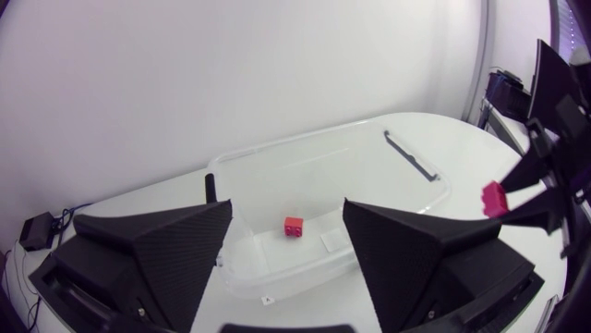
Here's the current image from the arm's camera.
Q: Please tell me the depth of the container seen at (305, 139) as seen from the camera. Measure in centimeters. Digits only.
A: 30.6
Q: What's the distance to point (224, 217) from the camera position in centimeters? Digits only.
A: 9.6
Q: How far away does point (416, 73) sit from the point where this was shot in centimeters? Digits only.
A: 69.7
